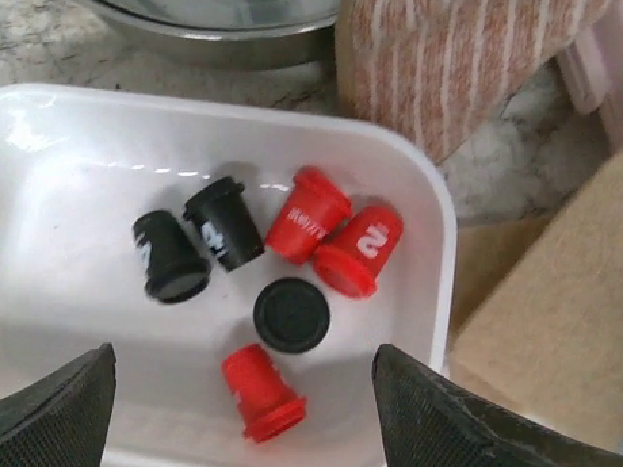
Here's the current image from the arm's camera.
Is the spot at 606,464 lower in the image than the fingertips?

Yes

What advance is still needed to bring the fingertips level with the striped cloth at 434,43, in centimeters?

16.9 cm

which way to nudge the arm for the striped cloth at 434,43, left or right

Right

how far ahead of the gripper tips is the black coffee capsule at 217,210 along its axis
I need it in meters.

0.124 m

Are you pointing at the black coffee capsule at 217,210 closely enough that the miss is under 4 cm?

No

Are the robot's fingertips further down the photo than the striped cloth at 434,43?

Yes

